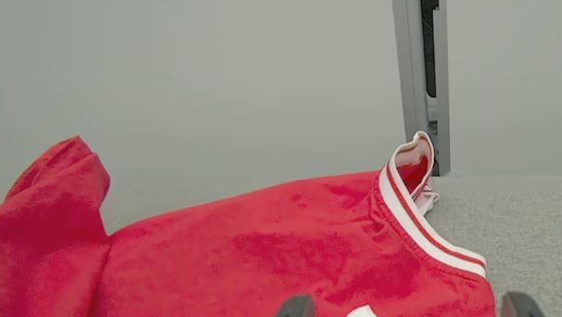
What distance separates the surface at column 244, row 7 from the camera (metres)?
about 0.705 metres
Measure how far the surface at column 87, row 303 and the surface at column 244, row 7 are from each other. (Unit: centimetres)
about 52.1 centimetres
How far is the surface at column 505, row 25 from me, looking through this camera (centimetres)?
about 59.0 centimetres
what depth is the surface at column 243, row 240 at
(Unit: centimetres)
about 28.0 centimetres
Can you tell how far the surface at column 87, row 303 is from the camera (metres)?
about 0.271 metres
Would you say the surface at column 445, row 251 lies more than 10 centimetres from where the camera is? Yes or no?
yes
